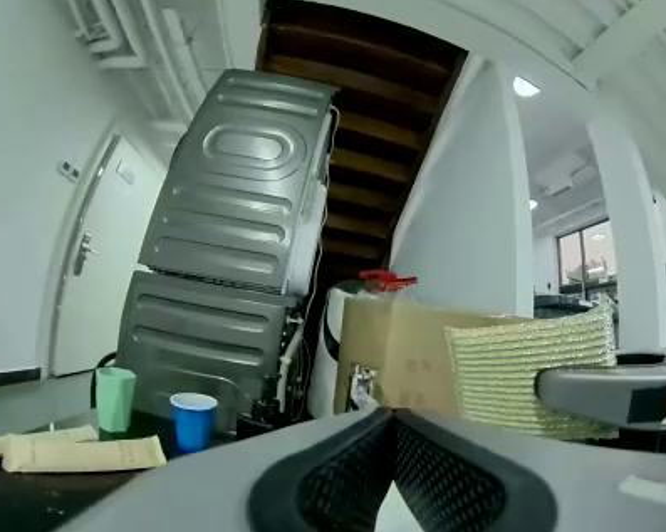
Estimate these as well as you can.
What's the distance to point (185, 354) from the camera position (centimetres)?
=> About 68.5 cm
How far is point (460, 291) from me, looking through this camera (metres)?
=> About 1.173 m
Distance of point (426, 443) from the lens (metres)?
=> About 0.069 m
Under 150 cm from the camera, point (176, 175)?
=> Yes
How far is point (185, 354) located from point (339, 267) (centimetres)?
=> About 196.0 cm
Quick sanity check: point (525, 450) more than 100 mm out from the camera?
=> No
